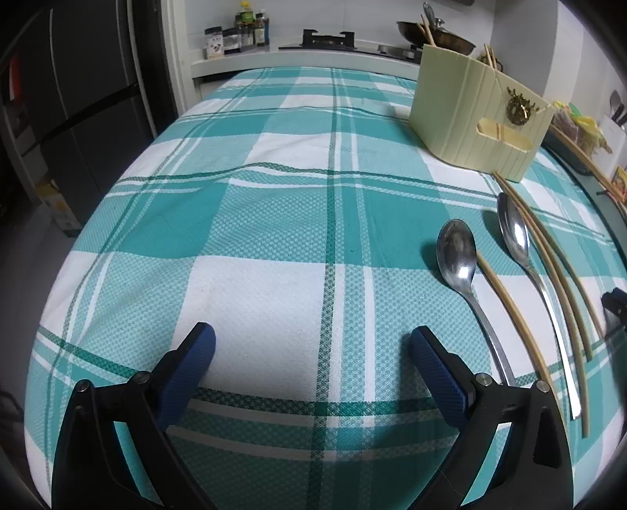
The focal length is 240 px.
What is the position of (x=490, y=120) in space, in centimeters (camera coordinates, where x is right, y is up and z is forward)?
(18.2, 14.1, 16.4)

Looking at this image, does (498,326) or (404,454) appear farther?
(498,326)

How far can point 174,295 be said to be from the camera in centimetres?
12.0

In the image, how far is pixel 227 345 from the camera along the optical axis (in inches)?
4.21

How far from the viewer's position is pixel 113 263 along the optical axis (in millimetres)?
130

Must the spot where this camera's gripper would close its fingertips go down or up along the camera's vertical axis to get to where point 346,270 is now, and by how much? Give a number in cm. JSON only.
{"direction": "up", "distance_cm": 2.9}

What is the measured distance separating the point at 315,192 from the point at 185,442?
0.175 metres

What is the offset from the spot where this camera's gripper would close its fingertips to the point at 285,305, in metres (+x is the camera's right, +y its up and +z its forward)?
(-0.013, 0.012, -0.009)

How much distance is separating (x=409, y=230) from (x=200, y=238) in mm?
140

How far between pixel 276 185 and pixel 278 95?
27.4 cm

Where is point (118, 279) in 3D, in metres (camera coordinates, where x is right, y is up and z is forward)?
(-0.128, -0.013, 0.123)

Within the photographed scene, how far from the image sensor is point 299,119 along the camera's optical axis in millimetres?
261

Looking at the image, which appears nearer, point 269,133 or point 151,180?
point 151,180

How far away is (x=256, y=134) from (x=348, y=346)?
23.3 cm

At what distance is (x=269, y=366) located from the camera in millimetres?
102

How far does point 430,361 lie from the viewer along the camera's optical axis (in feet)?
0.281

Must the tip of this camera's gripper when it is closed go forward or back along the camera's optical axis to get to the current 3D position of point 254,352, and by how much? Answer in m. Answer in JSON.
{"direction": "back", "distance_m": 0.025}

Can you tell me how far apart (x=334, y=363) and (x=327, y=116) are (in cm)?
28.4

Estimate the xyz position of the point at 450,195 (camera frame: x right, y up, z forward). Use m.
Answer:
(0.123, 0.057, 0.184)

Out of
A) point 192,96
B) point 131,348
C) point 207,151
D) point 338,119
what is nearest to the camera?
point 131,348

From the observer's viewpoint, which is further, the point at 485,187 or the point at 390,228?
the point at 485,187

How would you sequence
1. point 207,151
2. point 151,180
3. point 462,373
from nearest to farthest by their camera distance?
point 462,373 < point 151,180 < point 207,151

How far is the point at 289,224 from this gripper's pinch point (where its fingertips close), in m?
0.064

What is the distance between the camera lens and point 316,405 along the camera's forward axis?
9.2 cm

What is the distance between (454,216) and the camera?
16.8cm

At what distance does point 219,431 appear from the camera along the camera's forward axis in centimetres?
8.2

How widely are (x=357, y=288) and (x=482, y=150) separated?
220 millimetres
